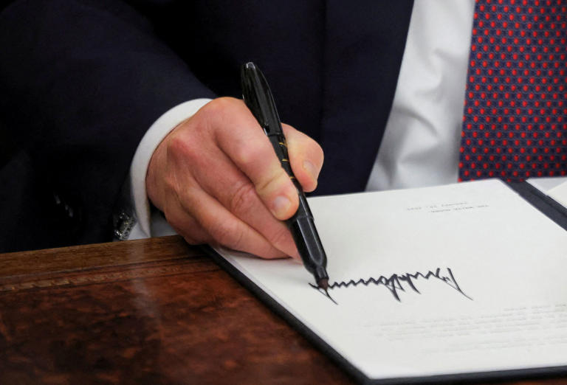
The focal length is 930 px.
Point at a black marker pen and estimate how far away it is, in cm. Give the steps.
Location: (278, 142)
Edges: (247, 63), (325, 290)
Span in the image = √((325 - 247)² + (290 - 63)²) = 240 px
Physical span ≈ 13.5 cm
Distance from the camera = focal length · physical span / span in the image = 930 · 13.5 / 240 = 52.3 cm
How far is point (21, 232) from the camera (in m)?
0.73
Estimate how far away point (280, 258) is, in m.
0.52
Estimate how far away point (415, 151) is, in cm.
74.7
